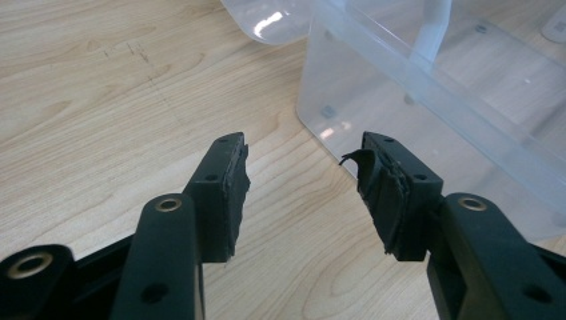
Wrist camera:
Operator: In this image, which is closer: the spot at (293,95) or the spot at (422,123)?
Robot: the spot at (422,123)
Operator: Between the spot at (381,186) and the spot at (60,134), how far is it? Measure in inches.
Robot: 8.8 inches
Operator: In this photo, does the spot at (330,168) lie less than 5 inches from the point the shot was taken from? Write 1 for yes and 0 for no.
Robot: 0
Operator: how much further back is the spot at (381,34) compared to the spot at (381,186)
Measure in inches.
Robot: 1.5 inches
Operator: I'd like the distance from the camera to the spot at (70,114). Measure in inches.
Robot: 8.5 inches
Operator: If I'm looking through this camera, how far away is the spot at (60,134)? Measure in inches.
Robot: 8.1 inches
